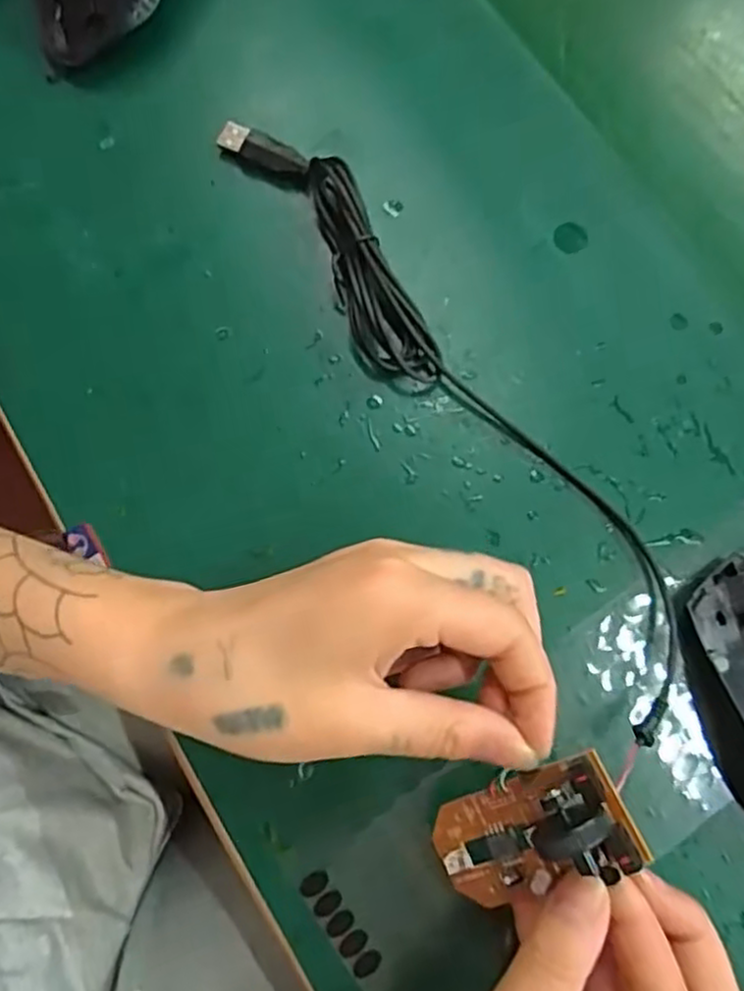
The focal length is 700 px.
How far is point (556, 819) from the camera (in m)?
0.211
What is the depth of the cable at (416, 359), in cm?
29.3
